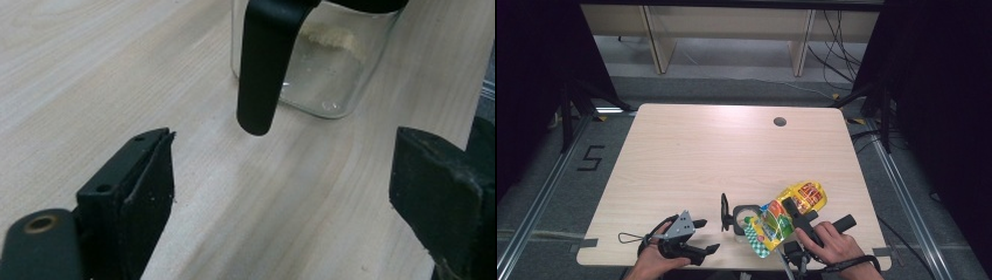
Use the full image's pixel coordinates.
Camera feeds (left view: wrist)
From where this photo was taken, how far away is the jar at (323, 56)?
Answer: 13.9 centimetres
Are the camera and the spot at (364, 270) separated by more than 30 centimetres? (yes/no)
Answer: No
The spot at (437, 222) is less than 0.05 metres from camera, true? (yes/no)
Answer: No
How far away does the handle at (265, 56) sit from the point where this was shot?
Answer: 11.2 centimetres
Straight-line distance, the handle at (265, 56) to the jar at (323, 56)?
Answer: 3.8 centimetres
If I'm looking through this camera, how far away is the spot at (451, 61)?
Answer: 20.2 centimetres
